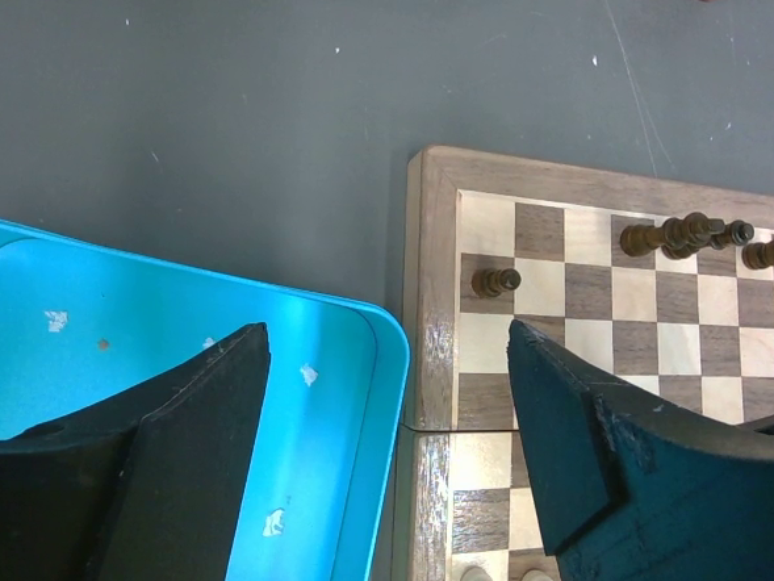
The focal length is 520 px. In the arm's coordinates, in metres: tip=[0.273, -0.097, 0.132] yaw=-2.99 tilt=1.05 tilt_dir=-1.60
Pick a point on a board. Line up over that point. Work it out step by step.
Board: at (698, 329)
Spot straight below the gripper: (319, 341)
Gap right in the image ≈ 0.219 m
Gap up in the image ≈ 0.007 m
Image right, in the arm's axes = (cos(yaw), sin(yaw)) = (cos(-2.99), sin(-2.99)) = (-0.989, -0.151)
Image up, in the arm's axes = (-sin(yaw), cos(yaw)) = (0.151, -0.989)
Move = gap right × image right + gap up × image up = 0.219 × (-0.989, -0.151) + 0.007 × (0.151, -0.989) = (-0.216, -0.040) m
Target = tip + move = (0.273, -0.097) + (-0.216, -0.040) = (0.057, -0.137) m
Length of the move = √((-0.216)² + (-0.040)²) = 0.220 m
Lined up to begin with (within 0.02 m)? 0.220 ≥ 0.02, so no
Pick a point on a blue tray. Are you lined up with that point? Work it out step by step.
Blue tray: at (65, 321)
Spot straight below the gripper: (319, 341)
Gap right in the image ≈ -0.115 m
Gap up in the image ≈ 0.008 m
Image right, in the arm's axes = (cos(yaw), sin(yaw)) = (cos(-2.99), sin(-2.99)) = (-0.989, -0.151)
Image up, in the arm's axes = (-sin(yaw), cos(yaw)) = (0.151, -0.989)
Move = gap right × image right + gap up × image up = -0.115 × (-0.989, -0.151) + 0.008 × (0.151, -0.989) = (0.115, 0.009) m
Target = tip + move = (0.273, -0.097) + (0.115, 0.009) = (0.388, -0.088) m
Length of the move = √(0.115² + 0.009²) = 0.115 m
Lined up (within 0.02 m)? 0.115 ≥ 0.02, so no
